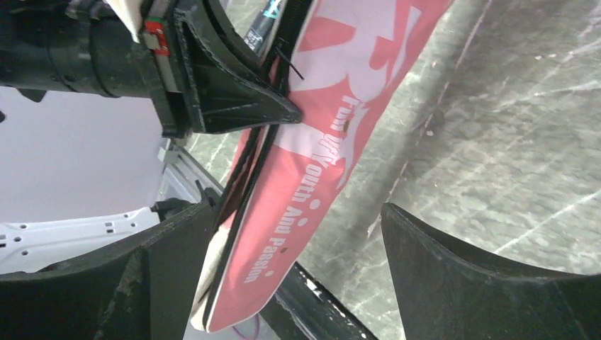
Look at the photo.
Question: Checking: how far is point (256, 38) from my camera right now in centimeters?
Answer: about 47.6 cm

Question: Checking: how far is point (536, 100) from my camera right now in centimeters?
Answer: about 29.5 cm

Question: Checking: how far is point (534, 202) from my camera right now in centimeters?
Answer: about 29.1 cm

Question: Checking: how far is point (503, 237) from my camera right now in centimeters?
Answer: about 30.6 cm

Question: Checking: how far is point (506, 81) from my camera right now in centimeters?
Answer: about 31.1 cm

